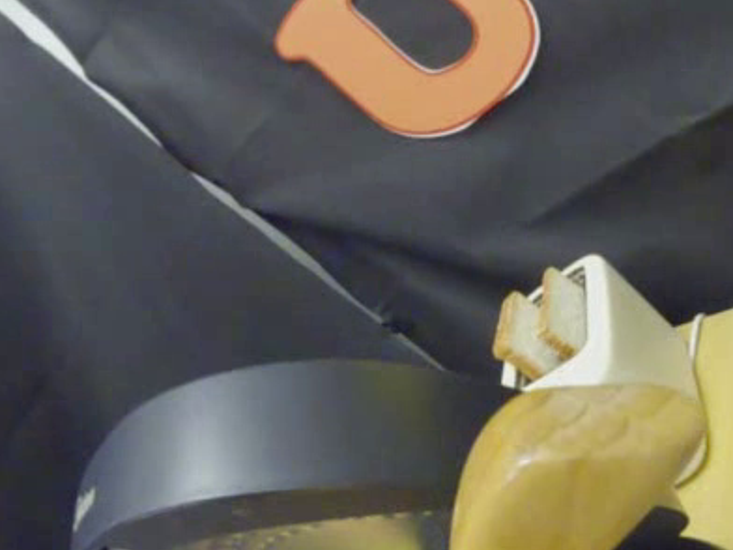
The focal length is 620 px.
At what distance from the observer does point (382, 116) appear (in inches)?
27.04

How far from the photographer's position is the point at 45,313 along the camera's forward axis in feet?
3.336

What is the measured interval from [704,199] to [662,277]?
12.6 centimetres

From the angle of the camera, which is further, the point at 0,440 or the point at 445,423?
the point at 0,440

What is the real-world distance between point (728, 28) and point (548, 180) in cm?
27.4

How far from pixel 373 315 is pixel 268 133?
1.079 feet

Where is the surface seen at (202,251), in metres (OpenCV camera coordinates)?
(-0.250, -0.044, 0.897)

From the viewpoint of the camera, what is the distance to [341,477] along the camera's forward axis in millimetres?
121

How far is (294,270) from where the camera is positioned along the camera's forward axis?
872mm

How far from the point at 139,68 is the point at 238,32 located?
0.562 ft

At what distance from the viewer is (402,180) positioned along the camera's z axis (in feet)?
2.390

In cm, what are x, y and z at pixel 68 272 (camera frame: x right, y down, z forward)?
(-55.2, -2.0, 101.4)

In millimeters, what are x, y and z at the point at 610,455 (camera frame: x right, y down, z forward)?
(32, 27, 73)

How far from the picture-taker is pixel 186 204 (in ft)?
2.815

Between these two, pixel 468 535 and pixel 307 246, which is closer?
pixel 468 535

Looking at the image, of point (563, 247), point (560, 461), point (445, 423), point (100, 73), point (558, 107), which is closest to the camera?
point (560, 461)

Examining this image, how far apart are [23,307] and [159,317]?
0.292 metres

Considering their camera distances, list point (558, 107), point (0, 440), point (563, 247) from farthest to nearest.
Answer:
point (0, 440)
point (563, 247)
point (558, 107)

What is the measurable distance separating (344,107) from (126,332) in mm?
632

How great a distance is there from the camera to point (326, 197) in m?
0.778

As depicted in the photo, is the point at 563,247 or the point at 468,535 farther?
the point at 563,247

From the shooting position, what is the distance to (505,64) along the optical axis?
23.23 inches

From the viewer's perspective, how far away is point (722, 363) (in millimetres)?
506
